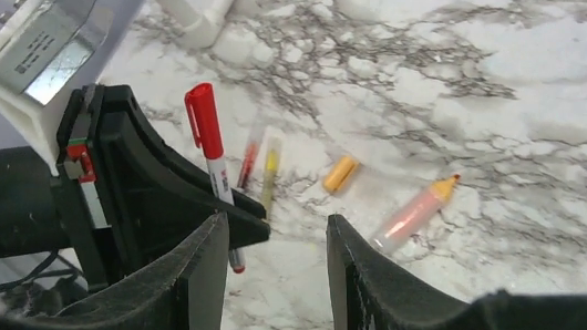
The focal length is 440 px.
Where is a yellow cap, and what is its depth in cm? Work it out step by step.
Pixel: (341, 173)
Opposite edges: (326, 191), (352, 158)
Size in the image = √((352 - 326)² + (191 - 158)²) = 42 px
Physical size ≈ 4.3 cm
Depth = focal length × physical size / size in the image = 440 × 4.3 / 42 = 45.0 cm
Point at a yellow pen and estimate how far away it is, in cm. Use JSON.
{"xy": [269, 172], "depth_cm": 49.5}
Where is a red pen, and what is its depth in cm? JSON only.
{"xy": [249, 164], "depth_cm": 50.9}
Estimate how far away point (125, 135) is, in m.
0.198
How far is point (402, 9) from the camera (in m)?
0.505
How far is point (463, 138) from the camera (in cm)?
43.3
